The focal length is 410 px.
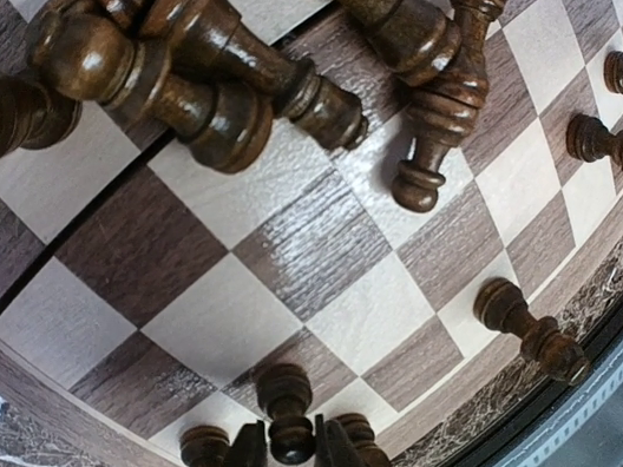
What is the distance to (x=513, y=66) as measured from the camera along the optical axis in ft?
0.319

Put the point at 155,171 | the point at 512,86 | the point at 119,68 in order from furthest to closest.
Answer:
the point at 512,86 → the point at 155,171 → the point at 119,68

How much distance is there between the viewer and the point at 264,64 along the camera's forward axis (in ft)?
0.221

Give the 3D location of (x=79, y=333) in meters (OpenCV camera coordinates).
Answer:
(-0.057, 0.025, 0.086)

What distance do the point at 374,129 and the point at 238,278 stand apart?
4.7cm

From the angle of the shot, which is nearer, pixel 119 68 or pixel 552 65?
pixel 119 68

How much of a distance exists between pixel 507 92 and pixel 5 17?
0.408 ft

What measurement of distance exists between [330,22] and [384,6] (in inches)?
0.57

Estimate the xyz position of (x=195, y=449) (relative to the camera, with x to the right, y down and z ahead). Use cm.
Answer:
(-3.2, 6.3, 10.2)

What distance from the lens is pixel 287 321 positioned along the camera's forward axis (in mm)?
103

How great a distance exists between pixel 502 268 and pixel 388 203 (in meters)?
0.053

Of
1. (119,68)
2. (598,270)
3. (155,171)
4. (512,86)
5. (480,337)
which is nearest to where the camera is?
(119,68)

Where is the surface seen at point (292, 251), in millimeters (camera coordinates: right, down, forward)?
(-5, 4, 96)

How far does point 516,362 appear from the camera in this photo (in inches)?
7.51

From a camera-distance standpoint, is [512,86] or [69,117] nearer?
[69,117]

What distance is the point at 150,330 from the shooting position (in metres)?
0.092

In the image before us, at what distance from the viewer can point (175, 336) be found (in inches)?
3.74

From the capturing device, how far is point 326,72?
0.083m

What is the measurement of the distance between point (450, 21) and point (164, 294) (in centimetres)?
8.7

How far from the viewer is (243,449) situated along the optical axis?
7.5cm

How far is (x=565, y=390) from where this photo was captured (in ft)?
0.762

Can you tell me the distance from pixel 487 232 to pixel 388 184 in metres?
0.040

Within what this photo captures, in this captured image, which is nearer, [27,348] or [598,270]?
[27,348]
